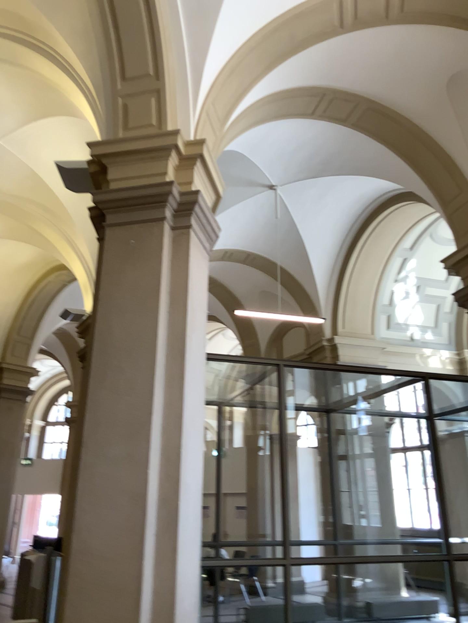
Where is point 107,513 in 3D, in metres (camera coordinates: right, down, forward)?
(-0.90, 1.43, 3.62)

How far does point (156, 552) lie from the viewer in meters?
3.59

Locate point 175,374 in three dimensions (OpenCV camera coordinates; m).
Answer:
(-0.47, 0.51, 4.07)

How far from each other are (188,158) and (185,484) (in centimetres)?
281

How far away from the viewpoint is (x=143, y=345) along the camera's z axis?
13.2 feet

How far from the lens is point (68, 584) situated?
11.6 feet

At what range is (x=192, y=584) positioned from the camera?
366cm

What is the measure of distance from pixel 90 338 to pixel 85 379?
35 centimetres

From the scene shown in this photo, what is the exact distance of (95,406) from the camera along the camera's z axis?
13.0 ft

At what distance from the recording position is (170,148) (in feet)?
15.2

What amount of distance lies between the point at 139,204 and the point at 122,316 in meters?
1.03

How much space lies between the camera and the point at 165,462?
381 cm

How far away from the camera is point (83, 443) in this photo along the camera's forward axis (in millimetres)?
3857

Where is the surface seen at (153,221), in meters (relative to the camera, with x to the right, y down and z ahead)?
(-0.70, -0.76, 4.45)

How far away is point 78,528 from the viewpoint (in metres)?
3.62

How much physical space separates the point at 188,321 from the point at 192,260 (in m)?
0.61
